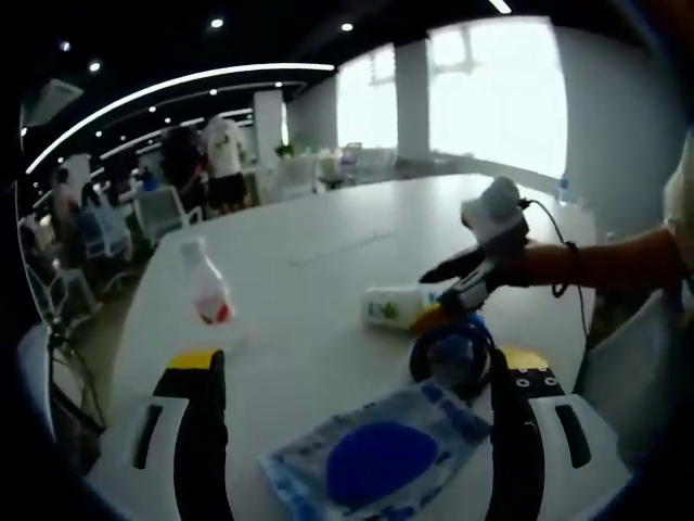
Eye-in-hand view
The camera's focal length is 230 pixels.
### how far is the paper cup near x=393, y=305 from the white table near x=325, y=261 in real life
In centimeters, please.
25.4 cm

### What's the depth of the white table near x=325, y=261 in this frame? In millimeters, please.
517 mm

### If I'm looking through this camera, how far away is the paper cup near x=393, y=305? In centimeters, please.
29.8 cm

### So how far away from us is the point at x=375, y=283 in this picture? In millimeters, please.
431 mm

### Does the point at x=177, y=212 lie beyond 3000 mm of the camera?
No

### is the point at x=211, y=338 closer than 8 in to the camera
No

